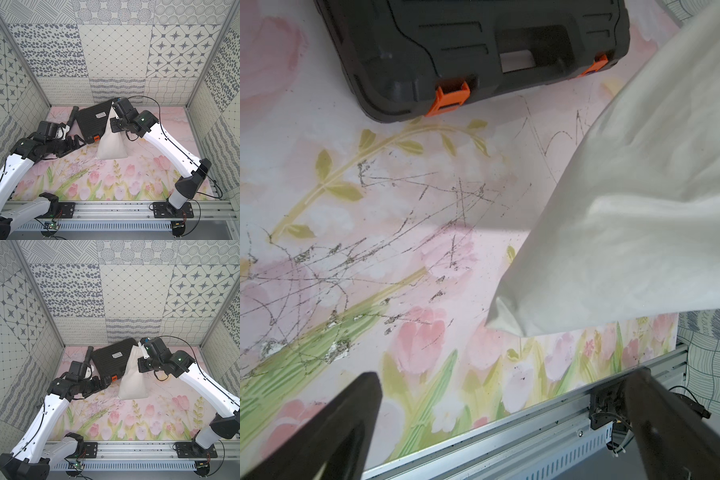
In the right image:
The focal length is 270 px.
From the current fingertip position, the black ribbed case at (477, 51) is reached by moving 2.3cm left, 11.6cm up and 22.4cm forward.
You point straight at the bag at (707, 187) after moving 11.2cm right and 4.3cm up.
